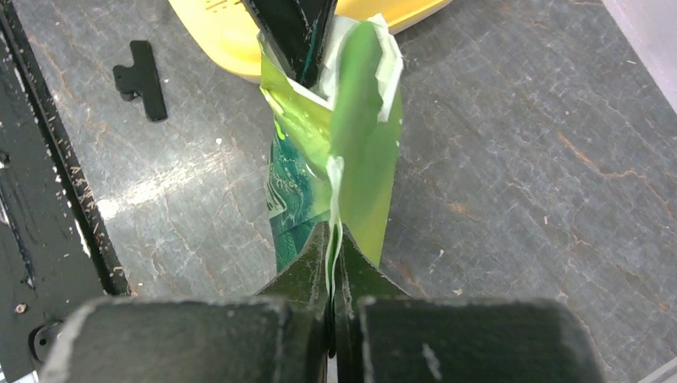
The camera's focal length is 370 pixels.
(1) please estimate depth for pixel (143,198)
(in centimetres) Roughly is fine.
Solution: 40 cm.
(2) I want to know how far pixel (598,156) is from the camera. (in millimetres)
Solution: 461 mm.
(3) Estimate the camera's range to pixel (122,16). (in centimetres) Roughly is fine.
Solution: 44 cm.
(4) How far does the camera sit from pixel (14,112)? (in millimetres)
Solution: 407 mm.
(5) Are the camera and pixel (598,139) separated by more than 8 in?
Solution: Yes.
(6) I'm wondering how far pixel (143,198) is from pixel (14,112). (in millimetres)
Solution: 178 mm.
